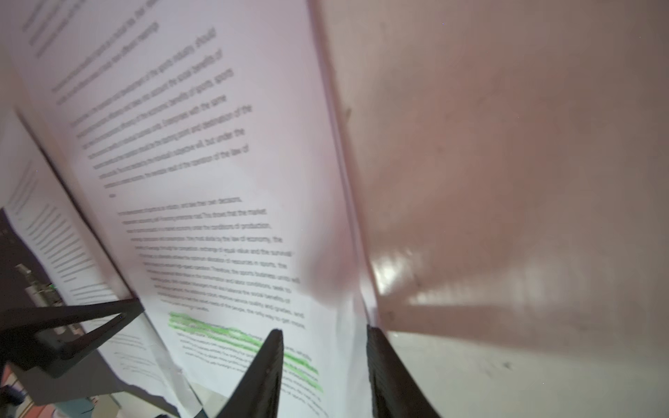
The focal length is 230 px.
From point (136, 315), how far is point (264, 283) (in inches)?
6.94

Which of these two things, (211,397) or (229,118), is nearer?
(229,118)

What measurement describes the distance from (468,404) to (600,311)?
0.197 feet

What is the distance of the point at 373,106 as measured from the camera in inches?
2.69

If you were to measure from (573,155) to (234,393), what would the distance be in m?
0.10

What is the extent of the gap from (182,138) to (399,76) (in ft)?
0.31

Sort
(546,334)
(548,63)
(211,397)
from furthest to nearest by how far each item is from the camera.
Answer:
(211,397) → (546,334) → (548,63)

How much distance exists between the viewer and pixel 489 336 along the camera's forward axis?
8.0 cm

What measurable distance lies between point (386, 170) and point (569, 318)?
66mm

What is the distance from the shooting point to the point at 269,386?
0.07 m

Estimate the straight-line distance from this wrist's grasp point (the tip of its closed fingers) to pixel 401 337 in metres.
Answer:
0.03

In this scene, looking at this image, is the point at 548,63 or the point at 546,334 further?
the point at 546,334

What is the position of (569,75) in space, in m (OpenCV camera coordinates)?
(0.052, -0.026, 0.050)

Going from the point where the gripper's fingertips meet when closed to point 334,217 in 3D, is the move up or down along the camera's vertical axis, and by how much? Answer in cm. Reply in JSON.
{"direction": "up", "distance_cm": 4.7}

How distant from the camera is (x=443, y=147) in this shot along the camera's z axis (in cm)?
6.5

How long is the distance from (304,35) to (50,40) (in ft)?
0.50

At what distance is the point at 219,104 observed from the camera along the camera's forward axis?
0.09 m

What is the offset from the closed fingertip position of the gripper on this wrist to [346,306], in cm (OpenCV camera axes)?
(1.1, -0.9, 1.1)

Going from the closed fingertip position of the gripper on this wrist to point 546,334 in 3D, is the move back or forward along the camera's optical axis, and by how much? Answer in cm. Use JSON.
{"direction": "back", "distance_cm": 2.3}

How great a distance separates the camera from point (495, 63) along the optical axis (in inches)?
2.13

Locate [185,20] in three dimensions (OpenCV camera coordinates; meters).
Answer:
(-0.049, -0.062, 0.083)

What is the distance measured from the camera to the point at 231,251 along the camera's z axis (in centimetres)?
12.5

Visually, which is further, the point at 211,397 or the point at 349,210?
the point at 211,397

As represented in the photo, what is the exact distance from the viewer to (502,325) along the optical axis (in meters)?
0.08

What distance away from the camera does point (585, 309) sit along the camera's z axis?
0.213 feet

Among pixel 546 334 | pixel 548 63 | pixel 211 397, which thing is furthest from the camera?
pixel 211 397

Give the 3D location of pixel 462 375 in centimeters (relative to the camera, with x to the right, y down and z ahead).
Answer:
(5.4, 6.1, 9.1)
